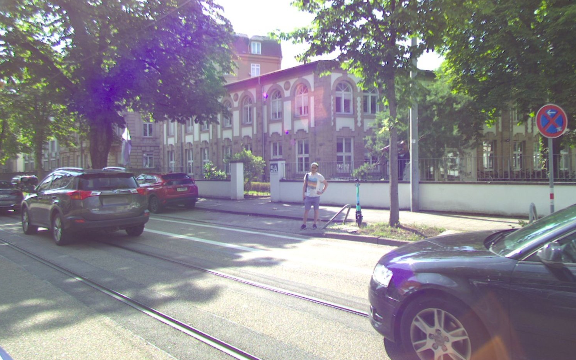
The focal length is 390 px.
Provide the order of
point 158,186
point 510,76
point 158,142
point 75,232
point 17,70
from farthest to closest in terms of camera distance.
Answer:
1. point 158,142
2. point 17,70
3. point 510,76
4. point 158,186
5. point 75,232

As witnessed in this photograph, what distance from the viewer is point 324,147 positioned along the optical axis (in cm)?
2354

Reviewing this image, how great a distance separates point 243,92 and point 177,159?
10.5 meters

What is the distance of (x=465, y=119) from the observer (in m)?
17.6

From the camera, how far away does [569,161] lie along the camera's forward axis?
30357 millimetres

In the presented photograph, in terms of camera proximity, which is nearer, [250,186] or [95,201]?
[95,201]

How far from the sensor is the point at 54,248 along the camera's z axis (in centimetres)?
836

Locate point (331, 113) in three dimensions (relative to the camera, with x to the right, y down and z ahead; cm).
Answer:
(270, -399, 2370)

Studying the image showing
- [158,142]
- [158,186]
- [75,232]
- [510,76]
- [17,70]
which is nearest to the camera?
[75,232]

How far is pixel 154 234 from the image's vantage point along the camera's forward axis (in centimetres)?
1007

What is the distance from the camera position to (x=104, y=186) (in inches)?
323

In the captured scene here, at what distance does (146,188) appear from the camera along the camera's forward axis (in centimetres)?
889

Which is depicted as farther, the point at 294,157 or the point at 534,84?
the point at 294,157

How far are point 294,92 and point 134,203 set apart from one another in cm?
1818

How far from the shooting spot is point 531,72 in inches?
670

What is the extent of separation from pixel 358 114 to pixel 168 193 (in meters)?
13.5

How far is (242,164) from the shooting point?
784 inches

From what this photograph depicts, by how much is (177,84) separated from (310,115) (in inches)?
350

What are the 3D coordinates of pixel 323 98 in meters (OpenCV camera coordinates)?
(2.22, -4.87, 23.46)

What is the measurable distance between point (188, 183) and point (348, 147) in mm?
12200

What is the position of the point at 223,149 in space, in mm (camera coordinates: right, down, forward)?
(-5091, -2371, 30987)

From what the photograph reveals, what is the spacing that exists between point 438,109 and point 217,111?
34.6 feet

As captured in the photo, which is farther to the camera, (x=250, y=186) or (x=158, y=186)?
(x=250, y=186)
